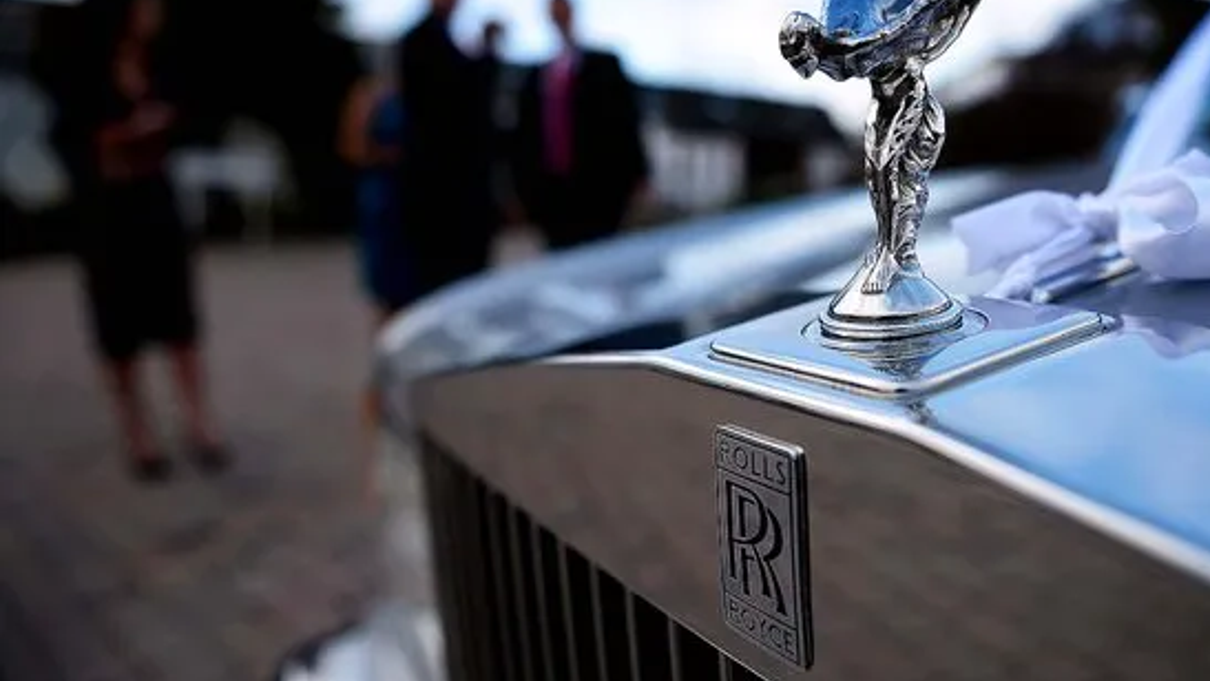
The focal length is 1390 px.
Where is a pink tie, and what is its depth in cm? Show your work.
Pixel: (558, 116)
Edges: (556, 173), (560, 56)
Apparent size = sqrt((560 - 556)^2 + (173 - 56)^2) = 117 px
Real size: about 37.4 cm
Depth = focal length * real size / apparent size = 1390 * 37.4 / 117 = 444.3 cm
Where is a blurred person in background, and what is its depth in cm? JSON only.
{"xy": [129, 206], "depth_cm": 445.8}
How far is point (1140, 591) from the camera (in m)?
0.97
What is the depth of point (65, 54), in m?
4.29
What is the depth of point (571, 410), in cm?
139.6
